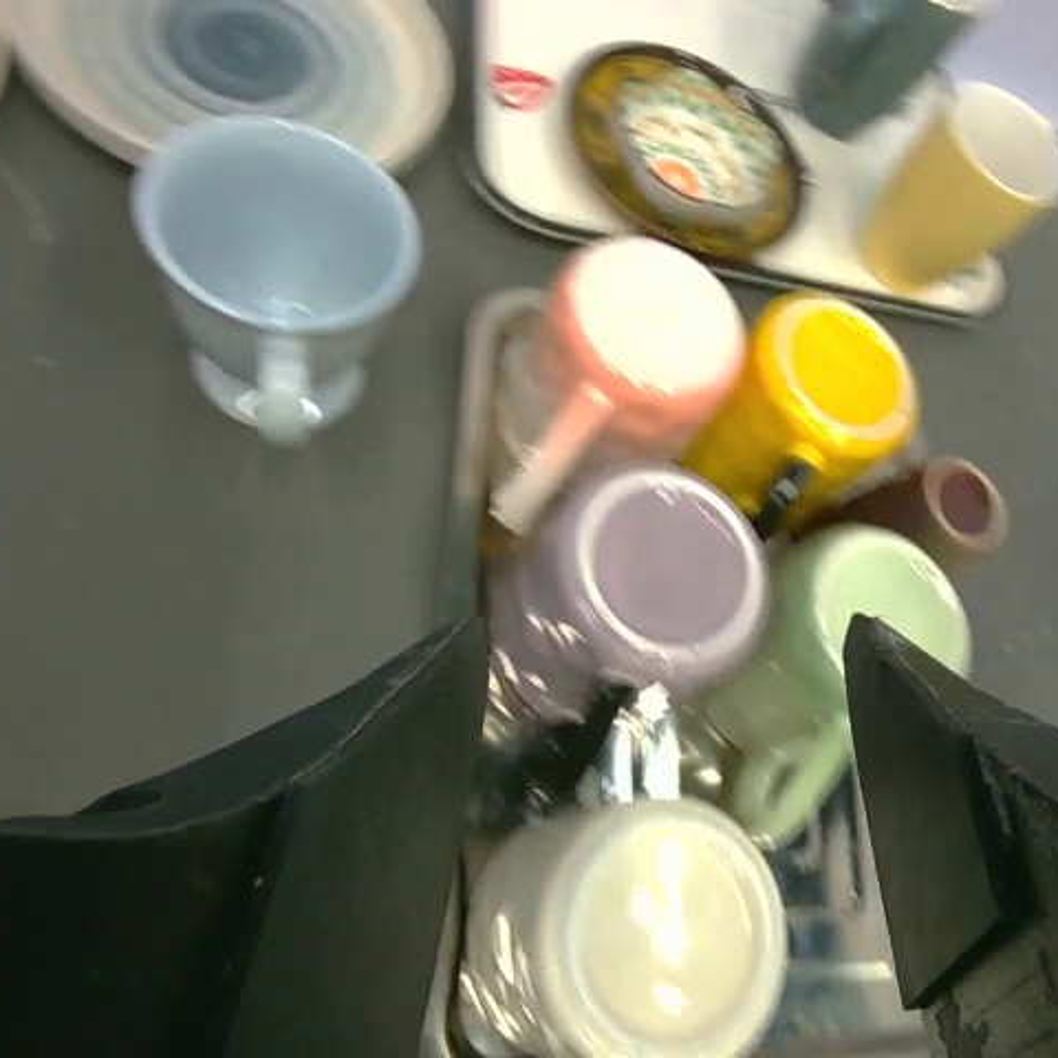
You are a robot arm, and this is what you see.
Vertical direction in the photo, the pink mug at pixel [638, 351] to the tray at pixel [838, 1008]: down.
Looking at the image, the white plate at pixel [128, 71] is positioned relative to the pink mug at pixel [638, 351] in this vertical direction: up.
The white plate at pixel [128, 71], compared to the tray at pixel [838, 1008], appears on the left side in the image.
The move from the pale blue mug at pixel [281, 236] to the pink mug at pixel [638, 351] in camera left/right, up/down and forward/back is 134 millimeters to the right, 42 millimeters down and 8 millimeters forward.
